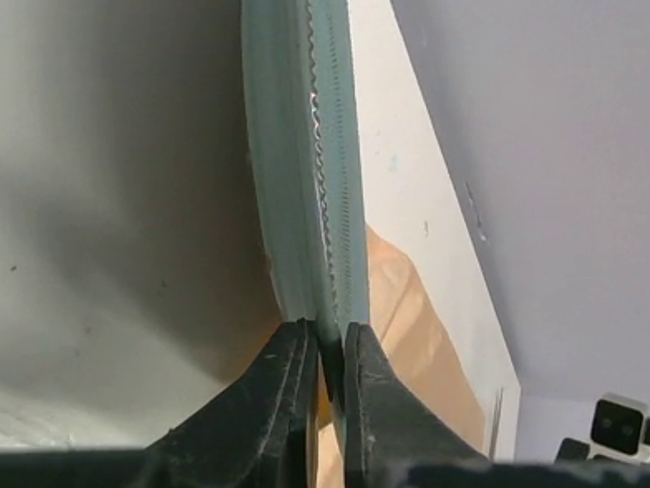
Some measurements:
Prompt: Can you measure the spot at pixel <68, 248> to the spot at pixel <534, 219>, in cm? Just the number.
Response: 53

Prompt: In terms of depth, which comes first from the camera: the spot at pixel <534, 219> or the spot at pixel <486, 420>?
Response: spot at pixel <534, 219>

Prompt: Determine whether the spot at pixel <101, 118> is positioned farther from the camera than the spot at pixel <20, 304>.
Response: Yes.

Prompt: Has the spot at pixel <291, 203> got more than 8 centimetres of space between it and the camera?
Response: Yes.

